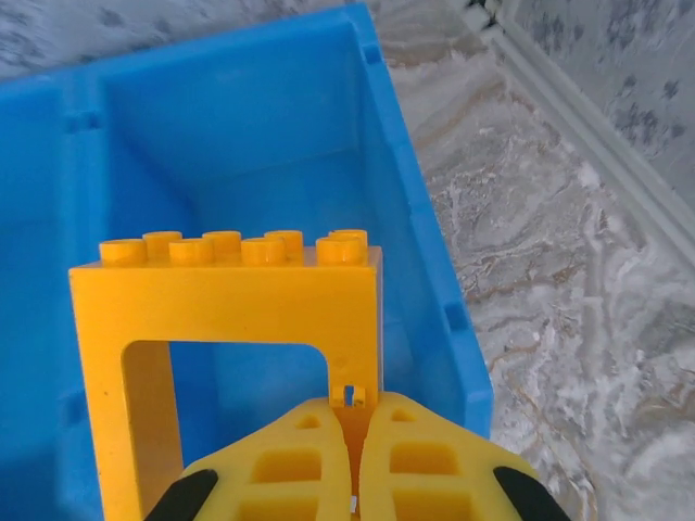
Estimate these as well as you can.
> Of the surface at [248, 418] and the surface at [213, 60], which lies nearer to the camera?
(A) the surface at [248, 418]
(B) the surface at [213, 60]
(B) the surface at [213, 60]
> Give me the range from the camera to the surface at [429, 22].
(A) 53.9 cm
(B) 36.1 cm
(B) 36.1 cm
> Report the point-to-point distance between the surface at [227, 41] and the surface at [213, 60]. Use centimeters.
1.2 cm
